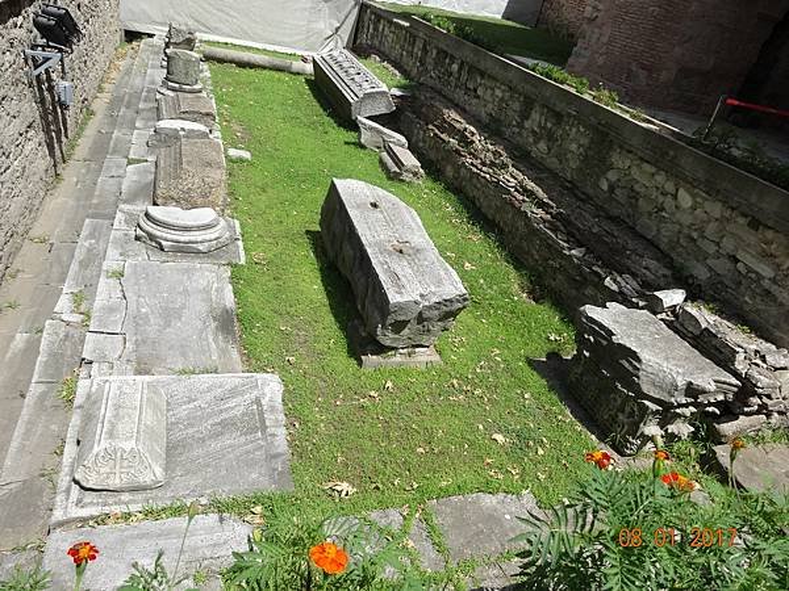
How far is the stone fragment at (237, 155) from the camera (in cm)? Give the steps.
Edge pixels: (226, 153), (251, 155)
Actual size: about 38.9 cm
Size in pixels = sqrt((251 - 226)^2 + (155 - 153)^2) = 25 px
Focal length: about 550 px
Depth = focal length * actual size / size in pixels = 550 * 38.9 / 25 = 855.8 cm
